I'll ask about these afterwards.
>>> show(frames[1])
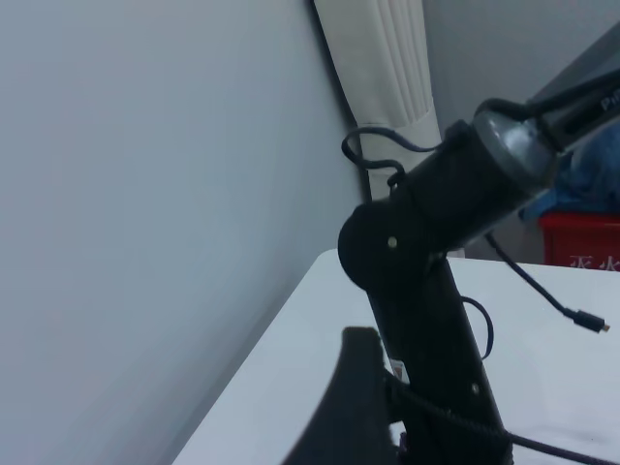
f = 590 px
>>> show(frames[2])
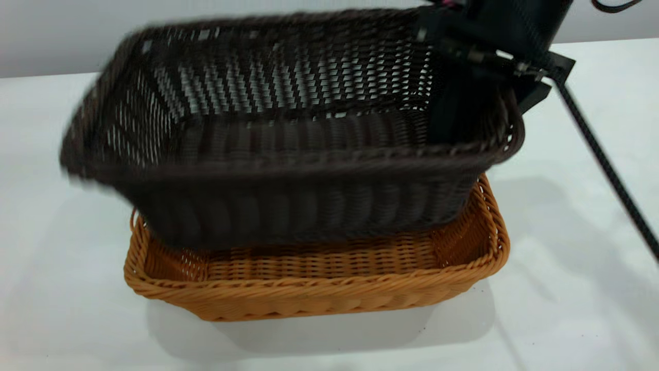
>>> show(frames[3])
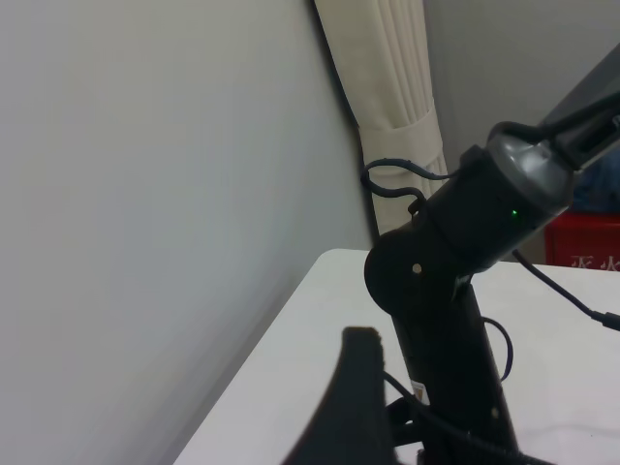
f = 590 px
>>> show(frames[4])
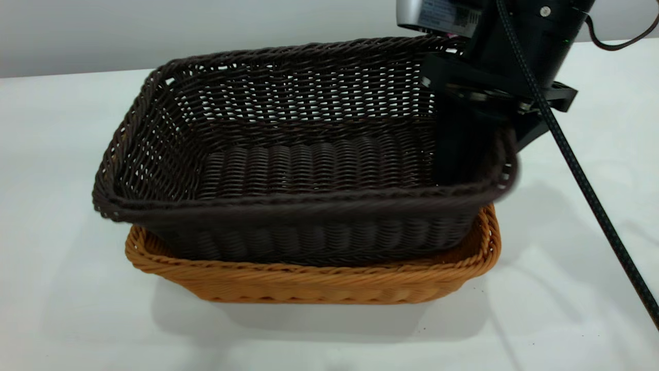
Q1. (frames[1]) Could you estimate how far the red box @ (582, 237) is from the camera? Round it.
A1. Relative to the camera, the red box @ (582, 237) sits at a depth of 1.4 m.

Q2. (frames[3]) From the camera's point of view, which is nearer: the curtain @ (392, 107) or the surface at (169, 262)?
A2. Comparing the curtain @ (392, 107) and the surface at (169, 262), the smaller distance from the camera belongs to the surface at (169, 262).

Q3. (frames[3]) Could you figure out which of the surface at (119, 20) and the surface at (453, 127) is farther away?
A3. Between the surface at (453, 127) and the surface at (119, 20), the one that lies farther from the camera is the surface at (453, 127).

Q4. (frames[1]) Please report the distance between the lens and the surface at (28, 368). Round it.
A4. The distance between the lens and the surface at (28, 368) is 0.6 m.

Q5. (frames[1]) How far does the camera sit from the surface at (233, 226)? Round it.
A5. In camera coordinates, the surface at (233, 226) has a depth of 1.0 m.

